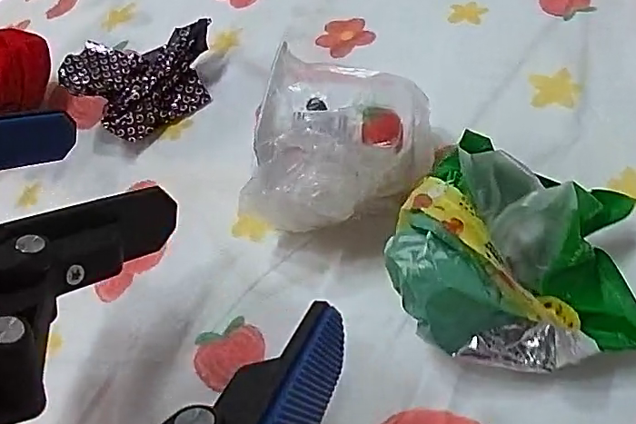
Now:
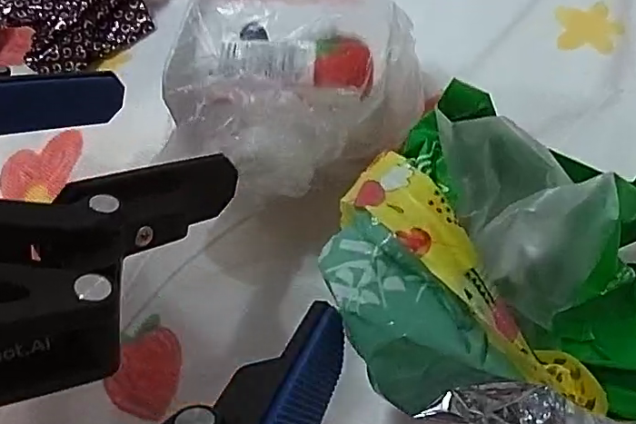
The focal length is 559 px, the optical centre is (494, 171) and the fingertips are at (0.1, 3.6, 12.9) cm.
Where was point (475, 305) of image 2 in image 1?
[492, 263]
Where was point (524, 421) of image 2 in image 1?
[528, 355]
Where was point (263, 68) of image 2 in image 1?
[325, 129]
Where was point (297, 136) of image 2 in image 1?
[345, 176]
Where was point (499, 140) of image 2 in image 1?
[499, 166]
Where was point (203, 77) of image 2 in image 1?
[279, 133]
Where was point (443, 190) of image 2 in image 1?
[467, 196]
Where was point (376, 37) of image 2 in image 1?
[404, 108]
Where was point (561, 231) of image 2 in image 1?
[543, 220]
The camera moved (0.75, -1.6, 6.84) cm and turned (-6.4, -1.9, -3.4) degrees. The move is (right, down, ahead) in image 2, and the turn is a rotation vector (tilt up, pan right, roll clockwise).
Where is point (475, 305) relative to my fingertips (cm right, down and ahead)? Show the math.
In image 1: (492, 263)
Lens distortion: small
With the camera's turn undone = (492, 263) rotated by (6.4, 1.9, 3.4) degrees = (507, 200)
Shift in y = 200 - 305 = -105 px
Pixels from centre = 200 - 171 = 29 px
Depth = (focal length * move down - pixels from centre * move ahead) / shift = (559 * (-1.6) - 29 * 6.84) / (-105) = (-894.4 - 198.36) / (-105) = -1092.76 / (-105) = 10.4 cm
Right of the camera = (x - centre x) * depth / focal length = (475 - 494) * 10.4 / 559 = -0.4 cm
Down from the camera = (y - centre y) * depth / focal length = (305 - 171) * 10.4 / 559 = 2.5 cm
From the fingertips = (right, down, depth) - fingertips = (-0.4, 2.5, 10.4) - (0.1, 3.6, 12.9) = (-0.5, -1.1, -2.5) cm
Is that point where the fingertips would close? maybe
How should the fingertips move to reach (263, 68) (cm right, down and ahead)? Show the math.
In image 1: (325, 129)
Lens distortion: too large to triangulate
Depth: about 13.8 cm
Right of the camera: about -6.2 cm
Down from the camera: about -2.7 cm
From the fingertips = (right, down, depth) - fingertips = (-6.2, -2.7, 13.8) - (0.1, 3.6, 12.9) = (-6.3, -6.3, 0.9) cm
Is that point where the fingertips would close? no
